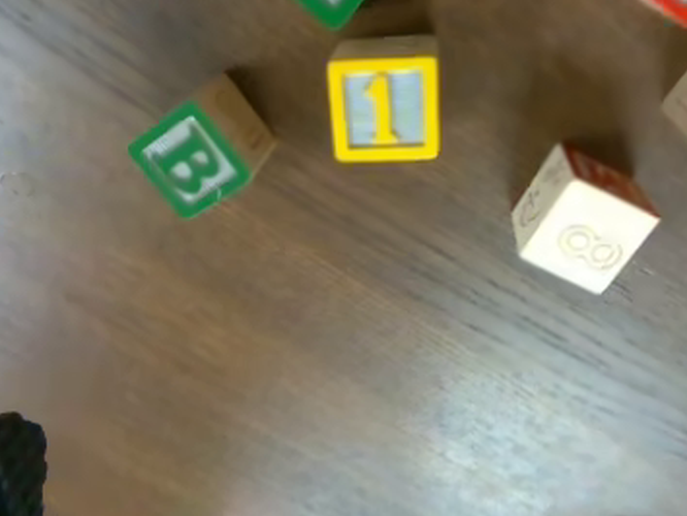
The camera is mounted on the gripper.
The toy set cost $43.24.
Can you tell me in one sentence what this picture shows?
Several toy blocks marked with letters and numbers are scattered on a brown wood-grain surface, with a bit of something black at the lower left edge.

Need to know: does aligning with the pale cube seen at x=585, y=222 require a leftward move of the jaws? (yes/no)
no

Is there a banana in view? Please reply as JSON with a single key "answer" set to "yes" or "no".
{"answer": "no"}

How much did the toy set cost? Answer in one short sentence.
The toy set cost $43.24.

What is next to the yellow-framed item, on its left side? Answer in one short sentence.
A green-framed block with the letter B is to its left.

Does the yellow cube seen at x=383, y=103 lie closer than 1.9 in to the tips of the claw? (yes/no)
no

